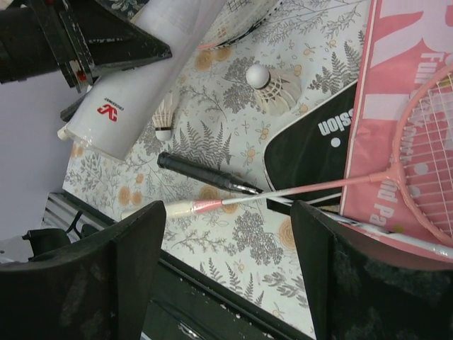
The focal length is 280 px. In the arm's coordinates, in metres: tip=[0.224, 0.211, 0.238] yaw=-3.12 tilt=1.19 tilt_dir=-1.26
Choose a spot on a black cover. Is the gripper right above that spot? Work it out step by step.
Black cover: at (301, 157)
Where the gripper would land: (337, 222)
Gap right in the picture ≈ -0.031 m
Gap up in the picture ≈ 0.079 m
Picture right, in the arm's axes = (cos(yaw), sin(yaw)) = (cos(-3.12), sin(-3.12)) = (-1.000, -0.022)
Picture up, in the arm's axes = (-sin(yaw), cos(yaw)) = (0.022, -1.000)
Move = gap right · picture right + gap up · picture up = -0.031 · (-1.000, -0.022) + 0.079 · (0.022, -1.000) = (0.033, -0.078) m
Goal = tip + move = (0.224, 0.211) + (0.033, -0.078) = (0.257, 0.133) m
Distance to move = √(0.033² + (-0.078)²) = 0.085 m
Lined up (within 0.02 m)? 0.085 ≥ 0.02, so no
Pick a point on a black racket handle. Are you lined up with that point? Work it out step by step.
Black racket handle: at (225, 180)
Where the gripper would land: (337, 222)
Gap right in the picture ≈ -0.135 m
Gap up in the picture ≈ 0.059 m
Picture right, in the arm's axes = (cos(yaw), sin(yaw)) = (cos(-3.12), sin(-3.12)) = (-1.000, -0.022)
Picture up, in the arm's axes = (-sin(yaw), cos(yaw)) = (0.022, -1.000)
Move = gap right · picture right + gap up · picture up = -0.135 · (-1.000, -0.022) + 0.059 · (0.022, -1.000) = (0.136, -0.056) m
Goal = tip + move = (0.224, 0.211) + (0.136, -0.056) = (0.360, 0.155) m
Distance to move = √(0.136² + (-0.056)²) = 0.147 m
Lined up (within 0.02 m)? 0.147 ≥ 0.02, so no
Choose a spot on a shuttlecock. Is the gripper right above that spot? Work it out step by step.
Shuttlecock: at (277, 88)
Where the gripper would land: (337, 222)
Gap right in the picture ≈ -0.045 m
Gap up in the picture ≈ 0.164 m
Picture right, in the arm's axes = (cos(yaw), sin(yaw)) = (cos(-3.12), sin(-3.12)) = (-1.000, -0.022)
Picture up, in the arm's axes = (-sin(yaw), cos(yaw)) = (0.022, -1.000)
Move = gap right · picture right + gap up · picture up = -0.045 · (-1.000, -0.022) + 0.164 · (0.022, -1.000) = (0.049, -0.163) m
Goal = tip + move = (0.224, 0.211) + (0.049, -0.163) = (0.273, 0.048) m
Distance to move = √(0.049² + (-0.163)²) = 0.170 m
Lined up (within 0.02 m)? 0.170 ≥ 0.02, so no
